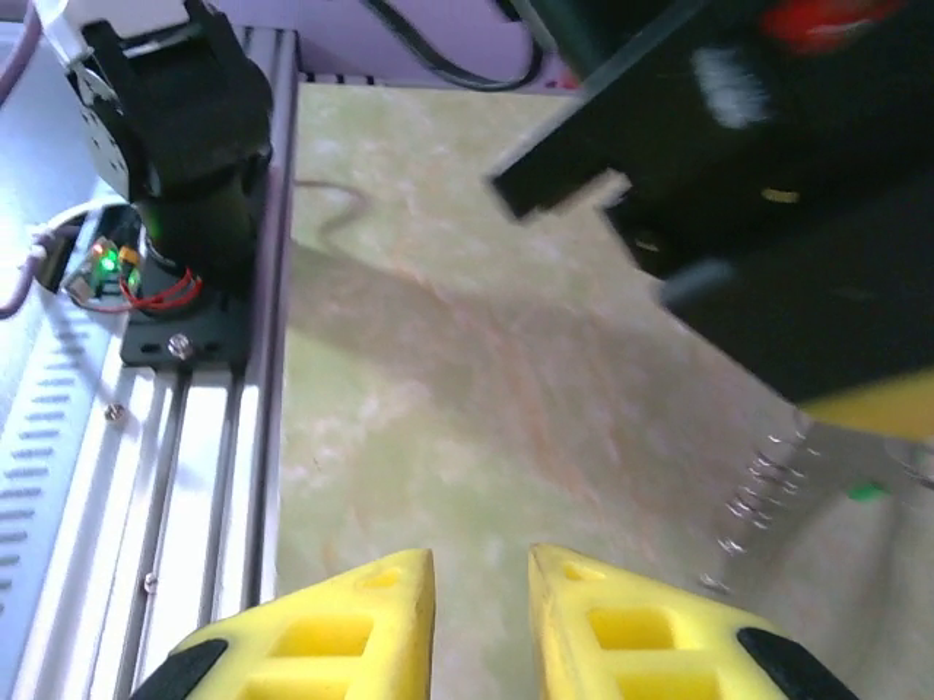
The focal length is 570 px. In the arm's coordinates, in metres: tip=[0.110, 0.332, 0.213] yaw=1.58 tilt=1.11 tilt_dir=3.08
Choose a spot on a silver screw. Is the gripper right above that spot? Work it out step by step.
Silver screw: at (178, 346)
Spot straight below the gripper: below the picture
Error right in the picture: about -0.147 m
Error up in the picture: about 0.178 m
Picture right, in the arm's axes = (cos(yaw), sin(yaw)) = (cos(1.58), sin(1.58)) = (-0.009, 1.000)
Picture up, in the arm's axes = (-sin(yaw), cos(yaw)) = (-1.000, -0.009)
Move = error right * picture right + error up * picture up = -0.147 * (-0.009, 1.000) + 0.178 * (-1.000, -0.009) = (-0.177, -0.149) m
Target = tip + move = (0.110, 0.332) + (-0.177, -0.149) = (-0.067, 0.183) m
Distance to move = sqrt((-0.177)^2 + (-0.149)^2) = 0.231 m
Lined up (within 0.02 m)? 0.231 >= 0.02, so no
